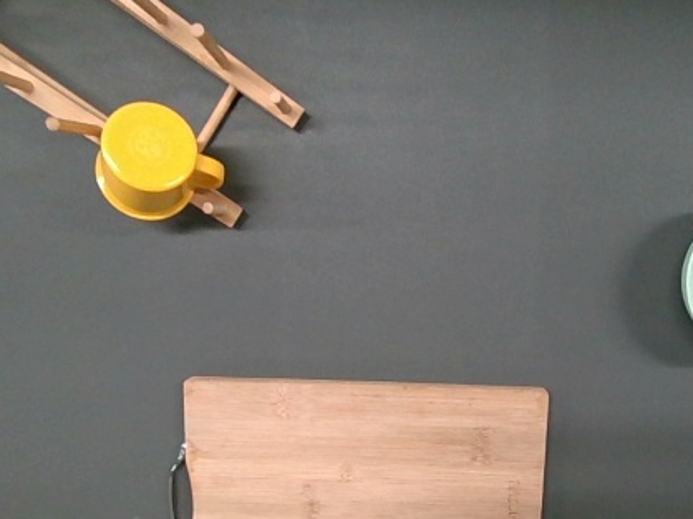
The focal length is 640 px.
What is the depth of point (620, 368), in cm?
57.9
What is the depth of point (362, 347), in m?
0.585
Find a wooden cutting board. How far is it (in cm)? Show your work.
Location: (358, 503)
Edges: (192, 499), (538, 511)
Span in pixels = √((538 − 192)² + (511 − 499)²) = 346 px
True span ≈ 32.3 cm
Depth = focal length × true span / span in pixels = 640 × 32.3 / 346 = 59.7 cm
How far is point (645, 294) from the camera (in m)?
0.567
